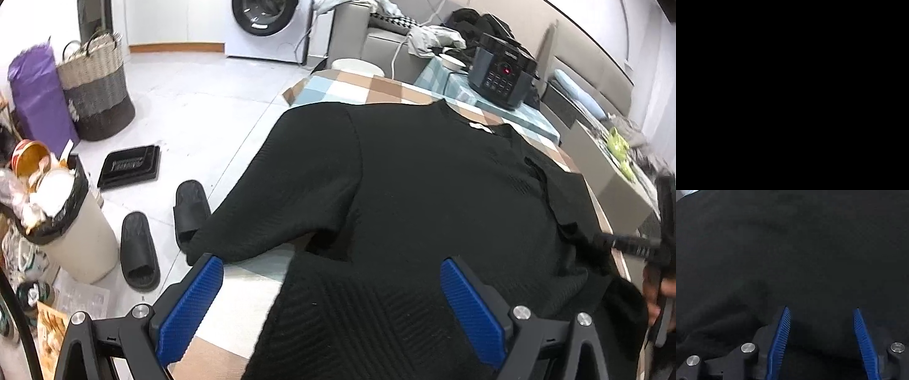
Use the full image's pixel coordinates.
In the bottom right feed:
Relative to the camera, the spot at pixel (x=890, y=306) sits at a depth of 5.1 inches.
The range from the camera to the spot at pixel (x=821, y=316) is 5.5 inches.
A straight line from the spot at pixel (x=780, y=191) to the spot at pixel (x=890, y=306) would be 8.4 inches long.
Relative to the camera, the spot at pixel (x=773, y=342) sits at a depth of 3.5 inches.
The camera sees the spot at pixel (x=876, y=256) at a depth of 5.9 inches.
The photo places the spot at pixel (x=780, y=191) at a depth of 9.8 inches.
The distance from the camera to the spot at pixel (x=876, y=329) comes out to 3.5 inches.
The estimated depth of the spot at pixel (x=804, y=347) from the camera is 5.3 inches.
